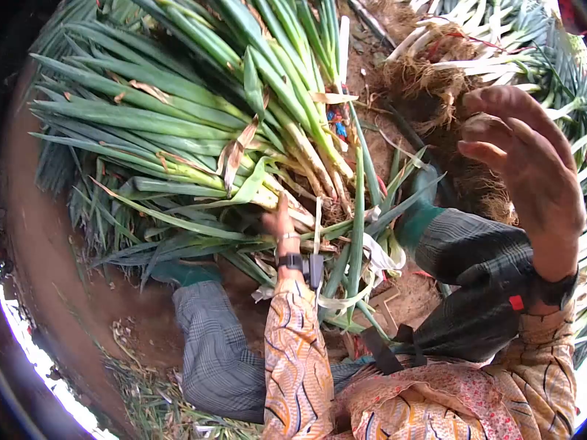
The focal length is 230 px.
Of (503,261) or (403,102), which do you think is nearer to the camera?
(503,261)

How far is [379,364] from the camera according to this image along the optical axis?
30.9cm

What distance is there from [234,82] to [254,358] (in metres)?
0.534

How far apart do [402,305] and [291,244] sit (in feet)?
1.643

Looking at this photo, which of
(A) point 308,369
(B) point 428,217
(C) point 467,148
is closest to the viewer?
(C) point 467,148

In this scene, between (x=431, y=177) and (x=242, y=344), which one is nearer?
(x=242, y=344)

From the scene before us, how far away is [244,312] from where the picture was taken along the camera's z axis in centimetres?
78.4

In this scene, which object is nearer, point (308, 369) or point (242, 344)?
point (308, 369)

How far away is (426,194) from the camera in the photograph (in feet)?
1.662

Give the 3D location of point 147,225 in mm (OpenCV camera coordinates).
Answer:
(-435, 18, 567)

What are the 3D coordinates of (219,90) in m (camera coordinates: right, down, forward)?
(-0.152, -0.256, 0.378)

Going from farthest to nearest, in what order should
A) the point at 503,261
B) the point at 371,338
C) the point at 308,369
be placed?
the point at 371,338
the point at 308,369
the point at 503,261

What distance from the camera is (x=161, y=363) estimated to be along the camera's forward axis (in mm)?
916

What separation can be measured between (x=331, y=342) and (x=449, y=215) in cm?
63.4

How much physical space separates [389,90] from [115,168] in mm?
727

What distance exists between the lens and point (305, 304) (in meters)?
0.363

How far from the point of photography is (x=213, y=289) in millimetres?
578

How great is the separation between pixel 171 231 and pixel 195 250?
0.341ft

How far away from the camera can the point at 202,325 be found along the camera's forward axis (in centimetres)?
42.7

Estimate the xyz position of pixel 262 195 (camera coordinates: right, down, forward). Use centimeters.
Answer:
(-6.9, -5.4, 49.9)

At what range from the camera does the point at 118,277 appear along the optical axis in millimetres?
823

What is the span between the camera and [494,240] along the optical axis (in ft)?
0.739

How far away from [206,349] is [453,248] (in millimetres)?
490
